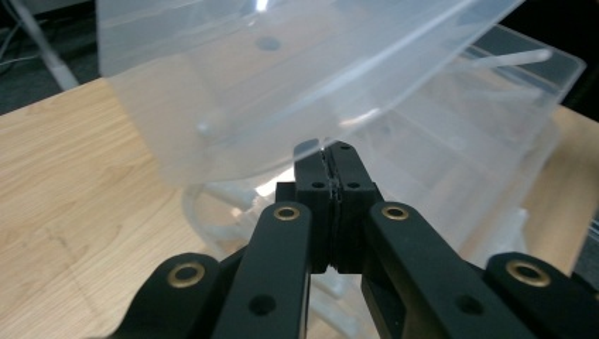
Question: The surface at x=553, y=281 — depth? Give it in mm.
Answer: Roughly 56 mm.

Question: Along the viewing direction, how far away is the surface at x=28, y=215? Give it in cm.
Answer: Roughly 31.1 cm.

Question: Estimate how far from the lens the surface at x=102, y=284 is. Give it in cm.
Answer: Roughly 27.5 cm.

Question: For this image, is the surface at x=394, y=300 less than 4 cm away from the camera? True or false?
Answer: False.

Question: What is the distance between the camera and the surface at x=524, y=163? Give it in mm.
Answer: Roughly 397 mm.

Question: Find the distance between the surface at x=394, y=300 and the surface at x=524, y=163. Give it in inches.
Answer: Roughly 16.7 in.

